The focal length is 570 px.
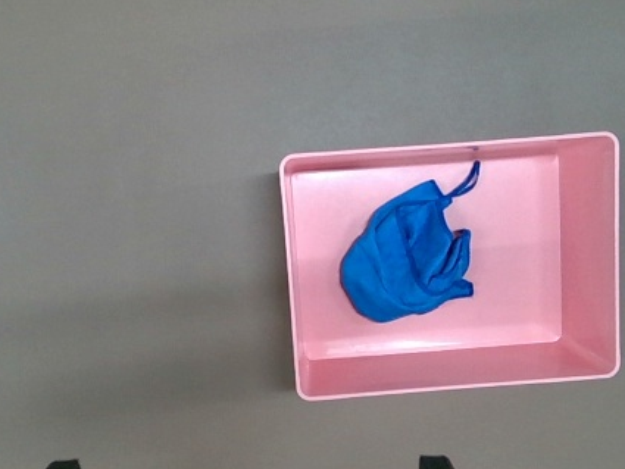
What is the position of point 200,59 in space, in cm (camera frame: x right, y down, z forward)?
(-12.1, -18.9, 61.9)

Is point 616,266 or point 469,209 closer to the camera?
point 616,266

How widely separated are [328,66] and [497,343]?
0.364m

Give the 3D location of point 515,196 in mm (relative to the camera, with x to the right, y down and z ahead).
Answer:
(224, -42, 641)

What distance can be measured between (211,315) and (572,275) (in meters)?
0.401

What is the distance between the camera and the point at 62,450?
64.9cm

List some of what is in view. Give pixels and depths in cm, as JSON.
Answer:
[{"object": "cloth", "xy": [405, 259], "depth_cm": 61.8}, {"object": "bin", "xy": [590, 259], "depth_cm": 59.3}]

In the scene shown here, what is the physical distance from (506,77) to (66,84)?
1.569 ft

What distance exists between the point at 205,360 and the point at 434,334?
265mm

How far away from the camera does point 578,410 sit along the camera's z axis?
0.667 m

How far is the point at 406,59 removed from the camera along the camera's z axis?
0.627 m

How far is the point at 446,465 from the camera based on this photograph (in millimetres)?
141

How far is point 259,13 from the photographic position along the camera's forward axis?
61.7 cm

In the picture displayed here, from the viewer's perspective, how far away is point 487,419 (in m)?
0.664

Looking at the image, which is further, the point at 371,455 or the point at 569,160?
the point at 371,455

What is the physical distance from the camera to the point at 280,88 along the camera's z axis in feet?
2.049

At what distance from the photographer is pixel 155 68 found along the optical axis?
24.32 inches

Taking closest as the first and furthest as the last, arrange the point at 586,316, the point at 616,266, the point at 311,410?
1. the point at 616,266
2. the point at 586,316
3. the point at 311,410
